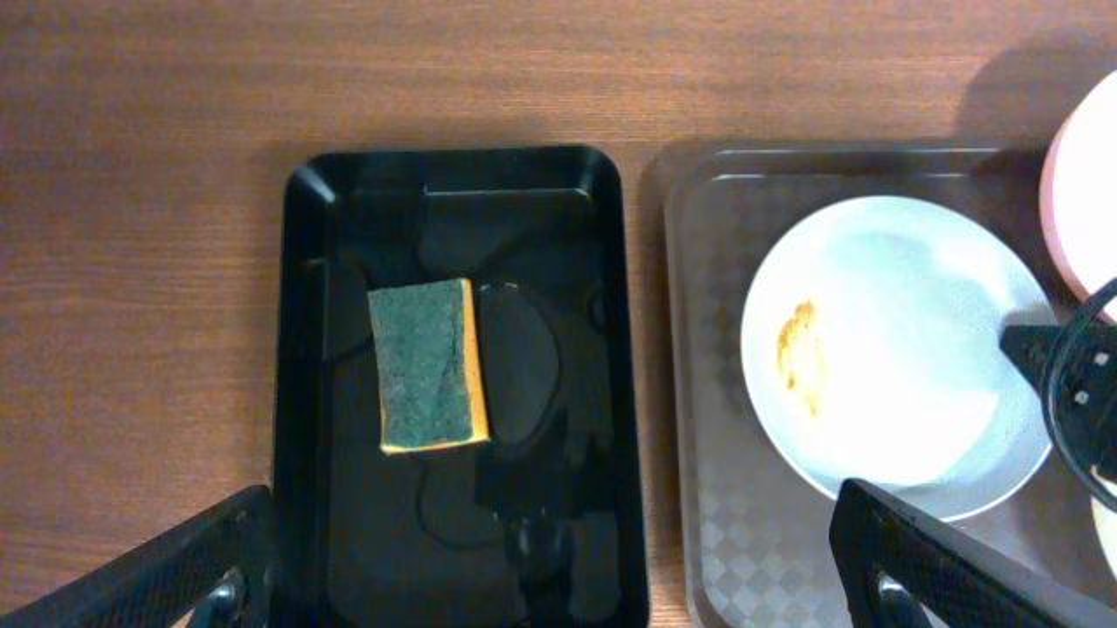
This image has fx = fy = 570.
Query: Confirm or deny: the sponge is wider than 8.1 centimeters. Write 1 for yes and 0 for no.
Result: 0
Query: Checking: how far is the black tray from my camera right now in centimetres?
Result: 34.5
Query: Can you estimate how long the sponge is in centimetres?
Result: 9.0
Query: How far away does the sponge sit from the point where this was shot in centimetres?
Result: 30.6
